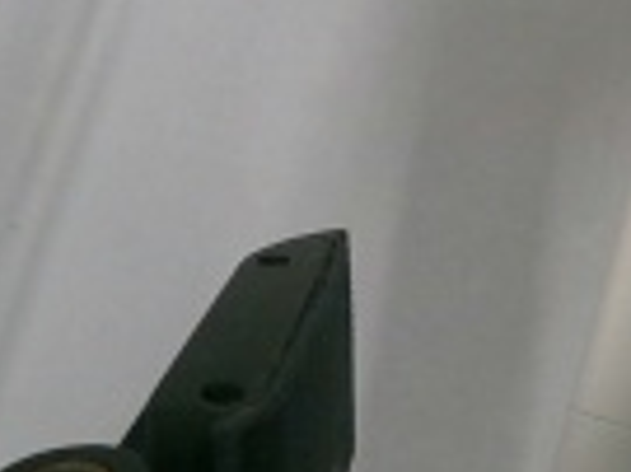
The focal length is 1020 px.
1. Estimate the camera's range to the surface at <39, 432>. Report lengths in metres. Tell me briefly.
In camera coordinates, the surface at <39, 432> has a depth of 0.177 metres.
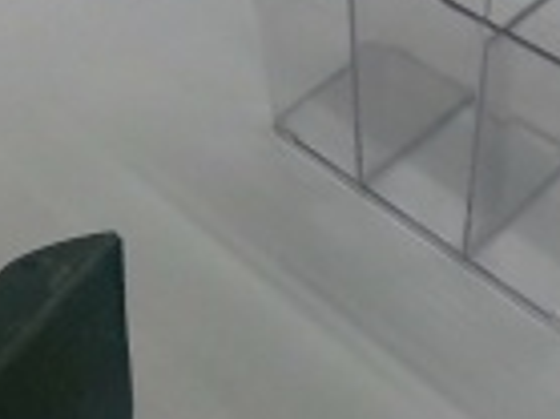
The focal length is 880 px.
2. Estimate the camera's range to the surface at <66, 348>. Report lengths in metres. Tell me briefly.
In camera coordinates, the surface at <66, 348> has a depth of 0.085 metres.
